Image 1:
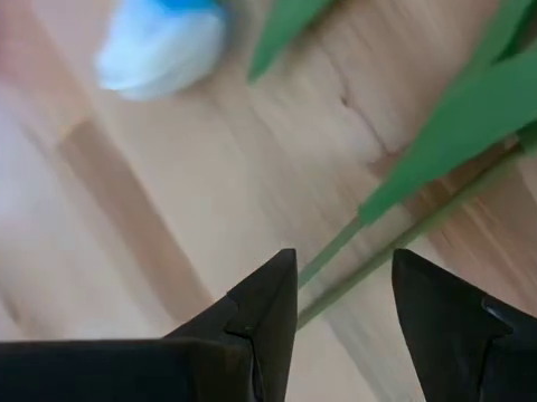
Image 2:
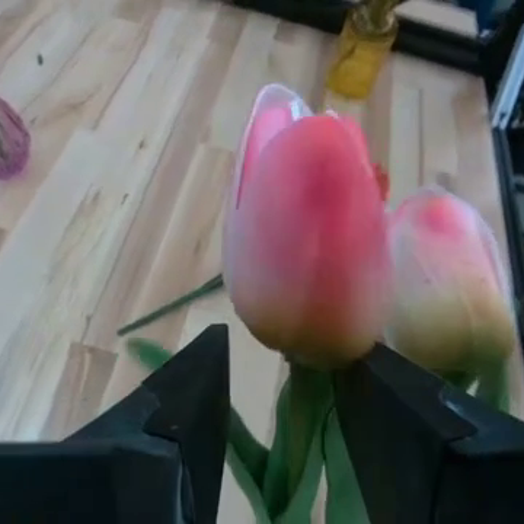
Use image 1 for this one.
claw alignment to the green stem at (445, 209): Right 3.6cm, up 1.1cm
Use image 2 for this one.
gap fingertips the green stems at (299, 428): 1.9cm
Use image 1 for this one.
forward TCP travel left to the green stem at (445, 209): 2.0cm
